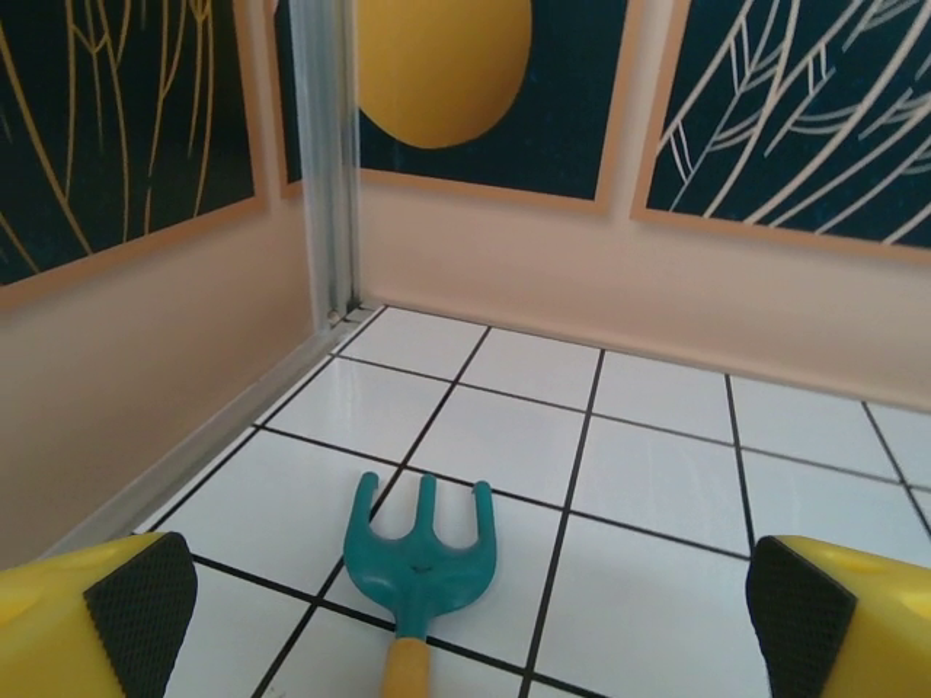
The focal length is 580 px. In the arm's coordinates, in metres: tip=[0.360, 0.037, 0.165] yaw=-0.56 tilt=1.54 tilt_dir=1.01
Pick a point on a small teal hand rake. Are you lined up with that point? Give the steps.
Small teal hand rake: at (419, 546)
Going straight down, the gripper lands: below the image
Offset right in the image: about -0.013 m
Offset up in the image: about 0.128 m
Image right, in the arm's axes = (cos(yaw), sin(yaw)) = (cos(-0.56), sin(-0.56)) = (0.847, -0.531)
Image up, in the arm's axes = (-sin(yaw), cos(yaw)) = (0.531, 0.847)
Move = offset right * image right + offset up * image up = -0.013 * (0.847, -0.531) + 0.128 * (0.531, 0.847) = (0.057, 0.115) m
Target = tip + move = (0.360, 0.037) + (0.057, 0.115) = (0.417, 0.152) m
Distance to move = sqrt(0.057^2 + 0.115^2) = 0.128 m
Lined up (within 0.02 m)? 0.128 >= 0.02, so no
